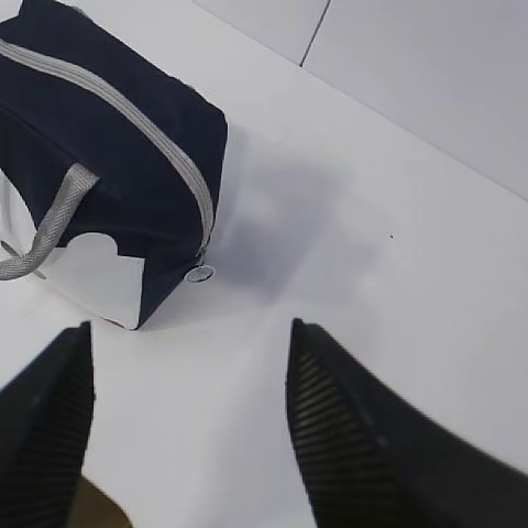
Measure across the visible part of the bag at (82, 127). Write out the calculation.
True size: about 18.5 cm
Opposite edges: (29, 272), (116, 39)
Size in pixels = sqrt((116 - 29)^2 + (272 - 39)^2) = 249 px
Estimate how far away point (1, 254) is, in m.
0.537
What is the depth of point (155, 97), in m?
0.387
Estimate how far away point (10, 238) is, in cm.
46.8
